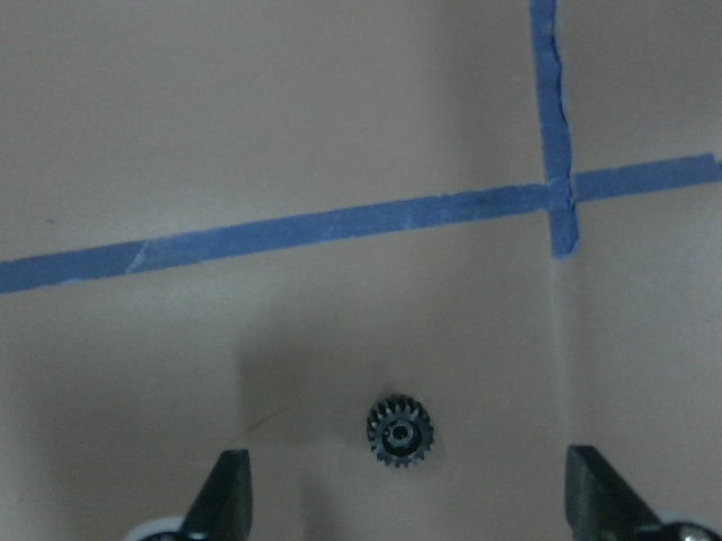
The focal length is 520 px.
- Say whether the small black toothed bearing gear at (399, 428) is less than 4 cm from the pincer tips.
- Yes
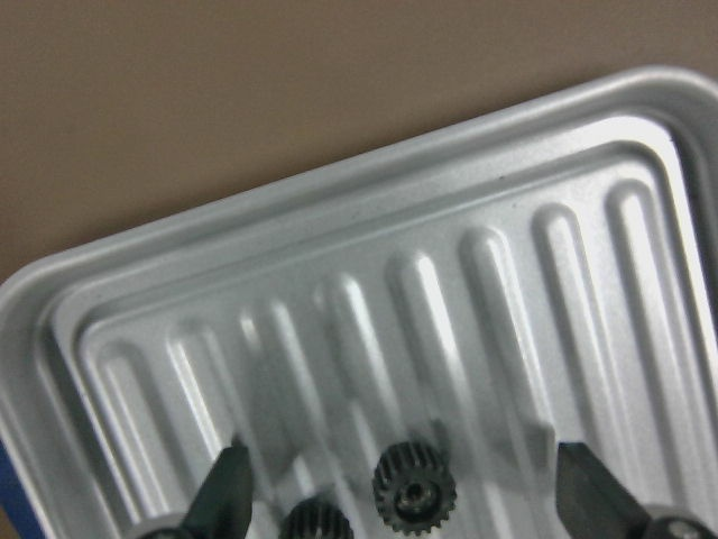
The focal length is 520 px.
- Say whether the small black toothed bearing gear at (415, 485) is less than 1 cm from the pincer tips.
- No
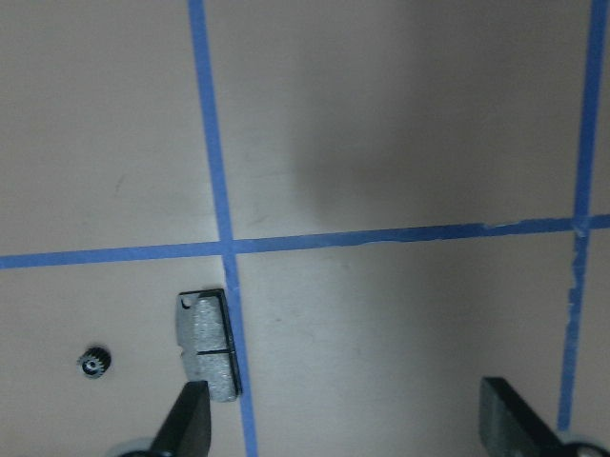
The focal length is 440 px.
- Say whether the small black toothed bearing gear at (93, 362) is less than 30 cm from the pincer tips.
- Yes
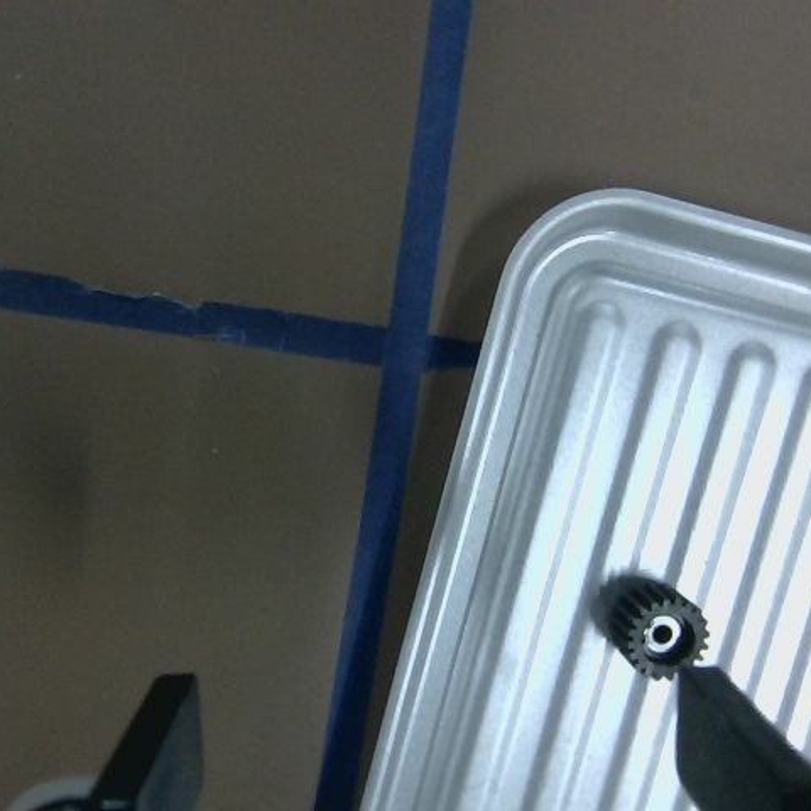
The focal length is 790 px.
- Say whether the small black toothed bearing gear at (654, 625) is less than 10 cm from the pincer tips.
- Yes
